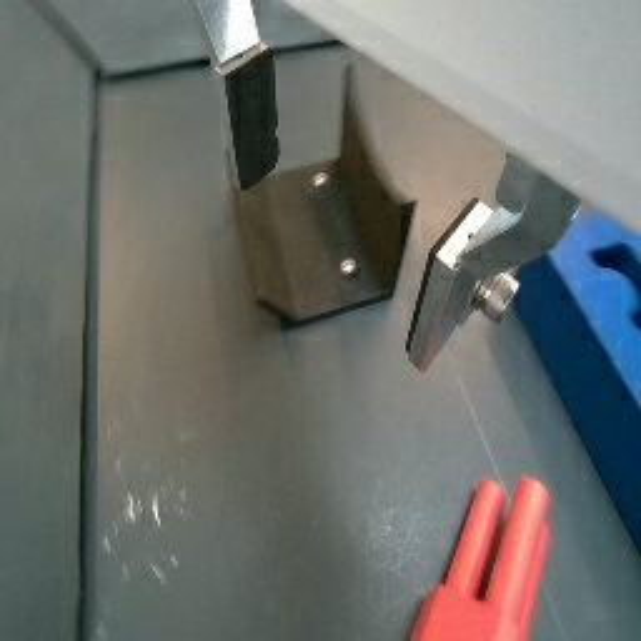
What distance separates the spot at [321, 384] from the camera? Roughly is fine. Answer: 11 inches.
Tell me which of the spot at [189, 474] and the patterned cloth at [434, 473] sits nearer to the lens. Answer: Not found.
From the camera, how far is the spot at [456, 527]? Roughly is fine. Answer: 9 inches.
